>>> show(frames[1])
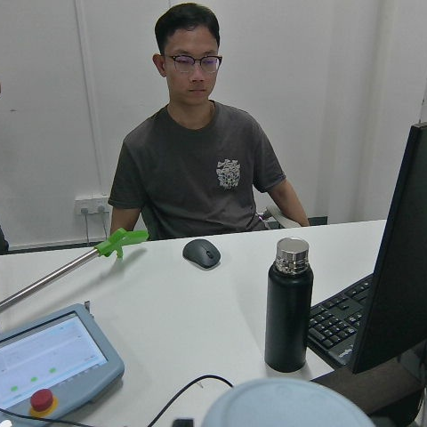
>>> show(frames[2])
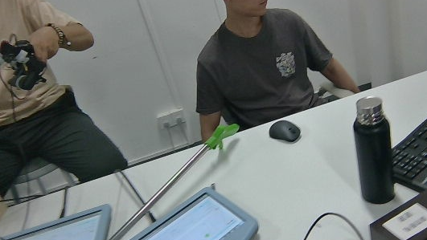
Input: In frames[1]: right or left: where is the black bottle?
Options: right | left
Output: right
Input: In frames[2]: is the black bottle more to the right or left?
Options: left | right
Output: right
